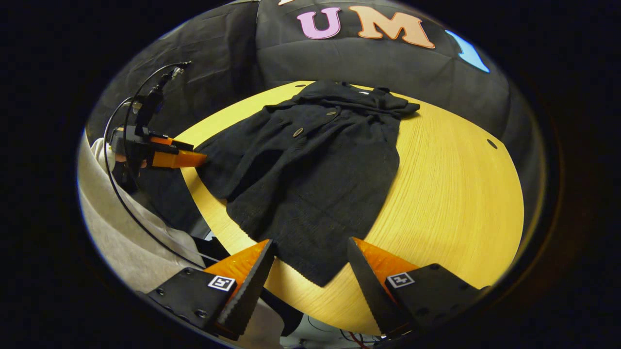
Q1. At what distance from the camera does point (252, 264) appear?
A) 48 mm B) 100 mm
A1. B)

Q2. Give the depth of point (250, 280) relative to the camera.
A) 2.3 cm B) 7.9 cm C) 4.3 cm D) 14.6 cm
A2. B)

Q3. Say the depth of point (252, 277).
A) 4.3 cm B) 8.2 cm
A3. B)

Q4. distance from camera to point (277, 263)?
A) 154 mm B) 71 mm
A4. A)

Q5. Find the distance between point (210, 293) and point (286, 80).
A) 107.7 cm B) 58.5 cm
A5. A)

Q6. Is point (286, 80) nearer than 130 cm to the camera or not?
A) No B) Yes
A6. B)

